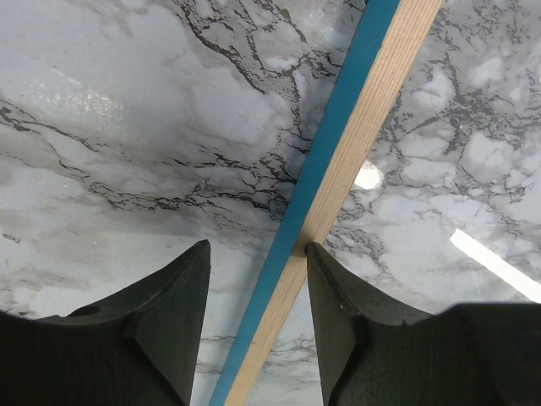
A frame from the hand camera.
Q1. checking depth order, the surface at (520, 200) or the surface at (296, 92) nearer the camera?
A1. The surface at (296, 92).

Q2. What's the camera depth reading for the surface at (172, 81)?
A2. 11.6 centimeters.

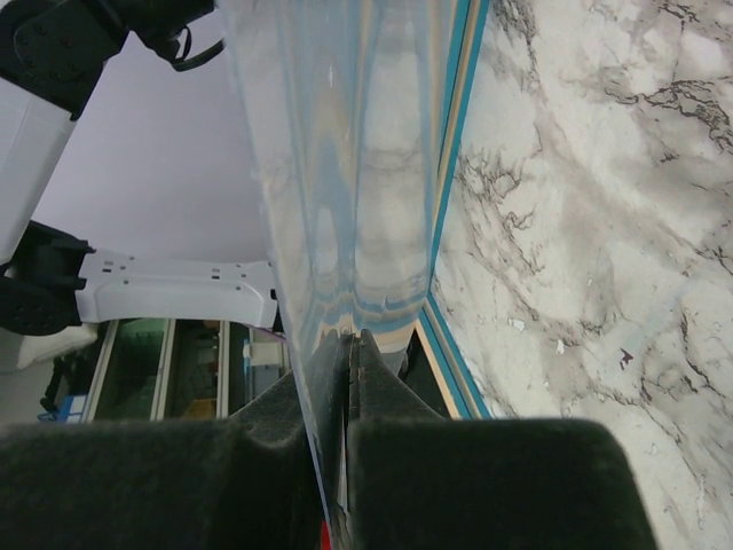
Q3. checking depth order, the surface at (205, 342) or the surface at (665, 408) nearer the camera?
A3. The surface at (665, 408).

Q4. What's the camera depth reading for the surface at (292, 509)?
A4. 5.7 centimeters.

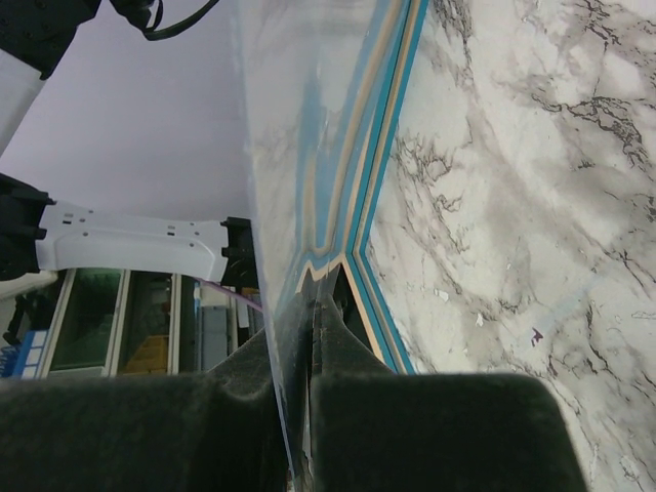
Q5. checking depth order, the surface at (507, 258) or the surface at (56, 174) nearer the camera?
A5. The surface at (507, 258).

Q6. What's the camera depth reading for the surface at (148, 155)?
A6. 71.1 centimeters.

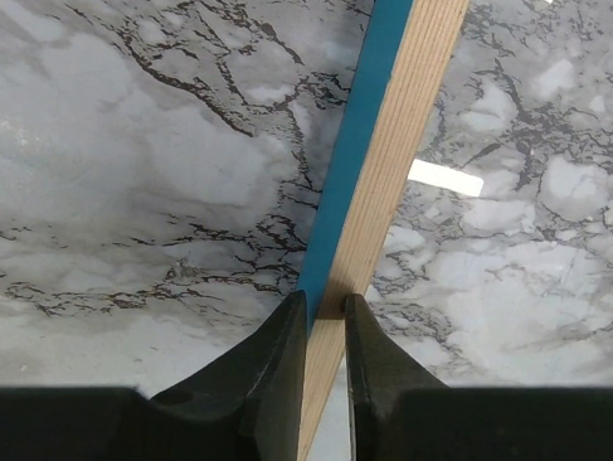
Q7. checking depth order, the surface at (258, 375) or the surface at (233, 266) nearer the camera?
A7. The surface at (258, 375).

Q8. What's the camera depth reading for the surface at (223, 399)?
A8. 7.3 centimeters.

